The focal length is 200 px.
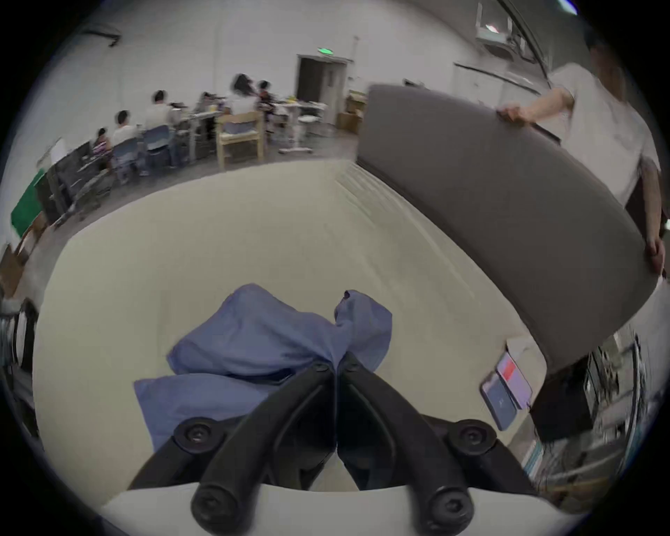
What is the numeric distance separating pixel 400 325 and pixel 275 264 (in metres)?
0.315

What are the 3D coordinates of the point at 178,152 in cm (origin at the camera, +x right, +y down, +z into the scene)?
(-249.8, -186.4, 214.1)

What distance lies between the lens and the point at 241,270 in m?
0.435

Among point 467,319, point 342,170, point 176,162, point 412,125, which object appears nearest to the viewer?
point 467,319

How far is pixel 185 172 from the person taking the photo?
1.915 meters

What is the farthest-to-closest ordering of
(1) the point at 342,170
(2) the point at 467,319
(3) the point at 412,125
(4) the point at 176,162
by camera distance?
(4) the point at 176,162, (1) the point at 342,170, (3) the point at 412,125, (2) the point at 467,319

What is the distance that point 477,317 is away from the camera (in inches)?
16.85

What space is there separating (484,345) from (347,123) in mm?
5320

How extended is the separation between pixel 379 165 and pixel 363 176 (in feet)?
0.312

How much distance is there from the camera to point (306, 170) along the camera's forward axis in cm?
83.0

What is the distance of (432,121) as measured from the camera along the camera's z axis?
0.498 m

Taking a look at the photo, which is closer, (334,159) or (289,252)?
(289,252)

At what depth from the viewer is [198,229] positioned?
0.513 metres

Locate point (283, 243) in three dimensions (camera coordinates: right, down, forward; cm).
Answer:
(-13.6, -6.8, 50.8)

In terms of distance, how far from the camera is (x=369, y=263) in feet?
1.634

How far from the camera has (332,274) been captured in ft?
1.511

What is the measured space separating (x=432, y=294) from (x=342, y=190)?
1.649 ft

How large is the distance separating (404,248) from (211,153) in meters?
3.365

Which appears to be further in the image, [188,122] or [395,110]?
[188,122]

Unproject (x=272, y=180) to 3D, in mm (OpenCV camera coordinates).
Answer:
(-257, -362, 738)

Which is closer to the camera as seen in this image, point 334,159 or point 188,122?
point 334,159

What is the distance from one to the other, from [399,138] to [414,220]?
35.0cm

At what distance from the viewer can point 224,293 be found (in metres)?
0.391
